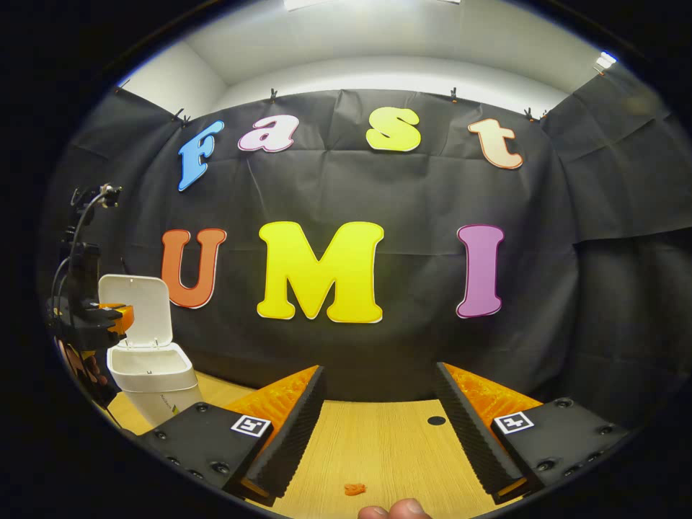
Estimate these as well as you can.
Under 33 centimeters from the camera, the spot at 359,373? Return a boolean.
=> false
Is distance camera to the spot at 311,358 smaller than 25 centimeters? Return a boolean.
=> false
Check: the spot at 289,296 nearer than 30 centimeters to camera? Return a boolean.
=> false
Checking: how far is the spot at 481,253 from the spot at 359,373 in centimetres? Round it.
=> about 53 centimeters
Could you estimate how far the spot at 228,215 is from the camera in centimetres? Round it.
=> about 67 centimeters
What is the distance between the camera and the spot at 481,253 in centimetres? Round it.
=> about 57 centimeters
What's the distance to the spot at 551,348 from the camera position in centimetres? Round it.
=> about 51 centimeters
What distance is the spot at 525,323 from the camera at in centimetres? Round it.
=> about 54 centimeters
